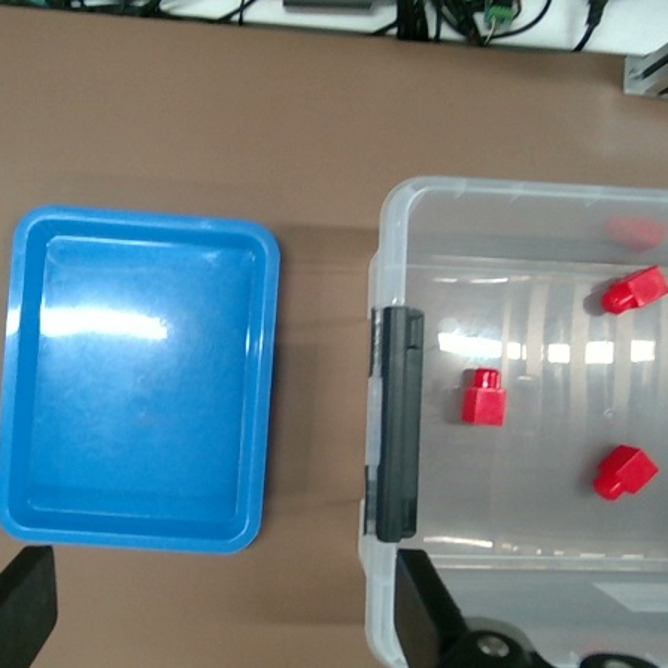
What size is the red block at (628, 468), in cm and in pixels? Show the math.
True size ≈ 6.0 cm
Opposite edges: (601, 495), (644, 453)
Size in the image = √((644 − 601)² + (495 − 453)²) = 60 px
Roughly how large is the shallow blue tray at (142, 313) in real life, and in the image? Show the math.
True size ≈ 32.7 cm
Opposite edges: (125, 544), (148, 215)
Size in the image = √((148 − 125)² + (544 − 215)²) = 330 px
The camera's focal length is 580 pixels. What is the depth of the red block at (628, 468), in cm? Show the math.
Depth = focal length × true size ÷ size in the image = 580 × 6.0 ÷ 60 = 58.0 cm
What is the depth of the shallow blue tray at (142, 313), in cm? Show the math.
Depth = focal length × true size ÷ size in the image = 580 × 32.7 ÷ 330 = 57.5 cm
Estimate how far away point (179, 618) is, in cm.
59.8
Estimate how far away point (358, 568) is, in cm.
60.7
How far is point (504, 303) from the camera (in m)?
0.612
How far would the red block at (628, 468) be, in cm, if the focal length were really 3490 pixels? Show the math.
Depth = focal length × true size ÷ size in the image = 3490 × 6.0 ÷ 60 = 349.0 cm
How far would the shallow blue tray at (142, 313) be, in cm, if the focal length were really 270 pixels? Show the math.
Depth = focal length × true size ÷ size in the image = 270 × 32.7 ÷ 330 = 26.8 cm
